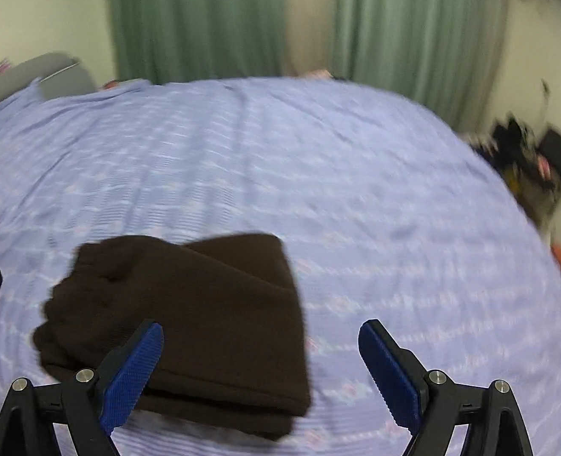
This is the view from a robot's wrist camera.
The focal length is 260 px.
Operator: What's the straight distance from the spot at x=149, y=167 over to the spot at x=371, y=52?
Options: 1906 millimeters | 898 millimeters
Robot: 1906 millimeters
Operator: Compared with the spot at x=330, y=269, is the spot at x=452, y=96 closer to the camera?
Options: Yes | No
Robot: No
Operator: How far off is the spot at x=452, y=96 from the spot at x=168, y=147?
Options: 1457 millimeters | 2394 millimeters
Robot: 2394 millimeters
Operator: How far away does the spot at x=149, y=167 sit from the point where this was shot?
Options: 470 millimeters | 248 millimeters
Robot: 470 millimeters
Operator: how far away is the spot at x=226, y=191 from the spot at x=431, y=69
Options: 2201 millimeters | 1525 millimeters
Robot: 2201 millimeters
